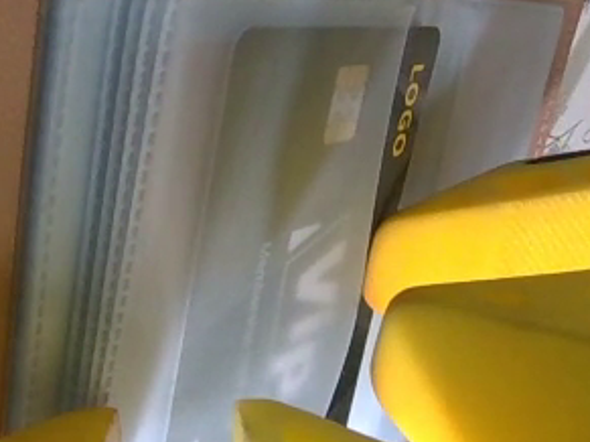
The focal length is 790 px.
Question: Which object, the surface at 528,27 or the surface at 530,380, has more distance to the camera?
Answer: surface at 528,27

Question: Which object, the surface at 503,9 or the surface at 313,440, has more distance to the camera?
Answer: surface at 503,9

Question: Which object, the surface at 114,278 or the surface at 570,197, has more distance to the camera?
Answer: surface at 570,197

Question: Give me the range from the camera to the surface at 47,388. In m, please. Just the number.
Answer: 0.089

Question: Distance of the surface at 570,197 relative to the surface at 528,27, in m? Just the number.
Answer: 0.053

